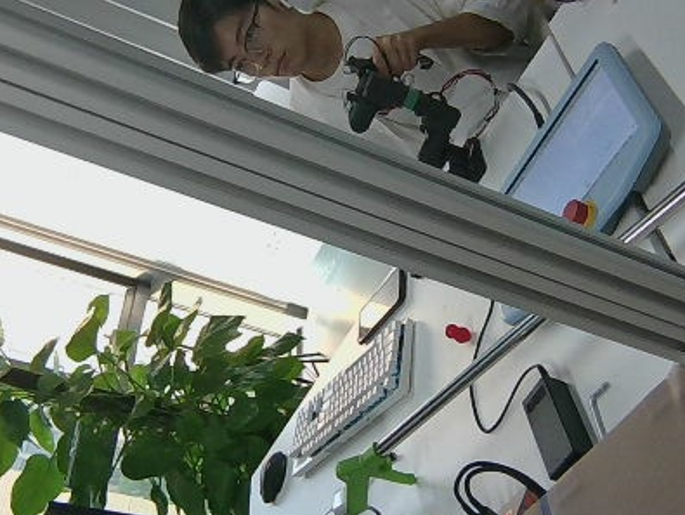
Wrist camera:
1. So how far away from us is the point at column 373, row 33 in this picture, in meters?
~1.508m
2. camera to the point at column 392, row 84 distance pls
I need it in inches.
~46.1in
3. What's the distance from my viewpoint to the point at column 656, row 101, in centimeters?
~85.6cm
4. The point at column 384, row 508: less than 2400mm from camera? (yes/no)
yes
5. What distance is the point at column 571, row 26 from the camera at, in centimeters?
~108.7cm
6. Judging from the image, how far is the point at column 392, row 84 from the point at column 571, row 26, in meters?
~0.260m
